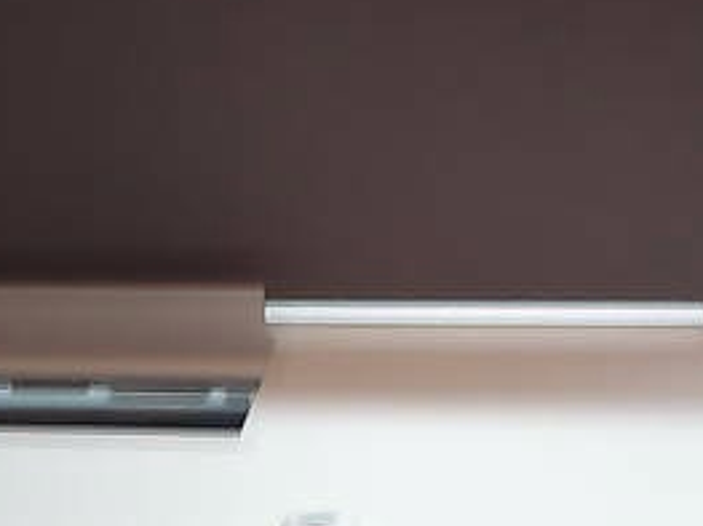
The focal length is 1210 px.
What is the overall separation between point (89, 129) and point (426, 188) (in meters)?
0.225

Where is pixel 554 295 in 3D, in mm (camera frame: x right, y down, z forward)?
(141, 22, 838)

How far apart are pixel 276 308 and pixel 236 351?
65mm

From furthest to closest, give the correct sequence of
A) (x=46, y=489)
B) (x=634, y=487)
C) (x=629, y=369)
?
(x=629, y=369), (x=46, y=489), (x=634, y=487)

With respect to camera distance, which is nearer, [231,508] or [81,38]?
[231,508]

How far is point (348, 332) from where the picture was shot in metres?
0.880

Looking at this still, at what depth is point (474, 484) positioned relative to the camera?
712 millimetres

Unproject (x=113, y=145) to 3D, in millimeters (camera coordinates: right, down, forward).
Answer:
(-157, -77, 827)

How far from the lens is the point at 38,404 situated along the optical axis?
83.2 centimetres

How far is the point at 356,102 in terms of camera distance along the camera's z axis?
2.582 ft

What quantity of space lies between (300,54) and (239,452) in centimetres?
25.2

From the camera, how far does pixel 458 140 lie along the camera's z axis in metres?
0.790

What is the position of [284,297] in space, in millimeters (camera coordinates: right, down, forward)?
(-48, 25, 869)

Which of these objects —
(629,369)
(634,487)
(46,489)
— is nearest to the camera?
(634,487)

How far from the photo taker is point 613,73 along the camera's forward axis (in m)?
0.754

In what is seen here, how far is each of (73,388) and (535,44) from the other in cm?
38.7

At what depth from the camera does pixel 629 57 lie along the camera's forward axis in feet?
2.454

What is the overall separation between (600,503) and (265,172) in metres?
0.312

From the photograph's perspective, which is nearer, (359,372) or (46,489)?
(46,489)

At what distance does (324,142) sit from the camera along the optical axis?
804mm

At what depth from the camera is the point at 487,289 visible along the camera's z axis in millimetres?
842

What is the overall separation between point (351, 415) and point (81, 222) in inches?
9.34
